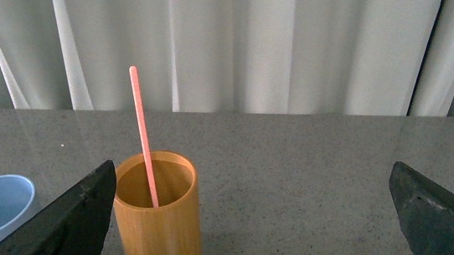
**In this wrist-cam shot, is the cup located at 160,237 on the left or the right side of the fingers?
A) right B) left**
B

**Please estimate how far the cup located at 160,237 lies ahead of the gripper tips along its pointing axis.
A) 11 cm B) 24 cm**
A

**wrist camera: gripper needs up or down to point at the cup located at 160,237?
A) up B) down**
B

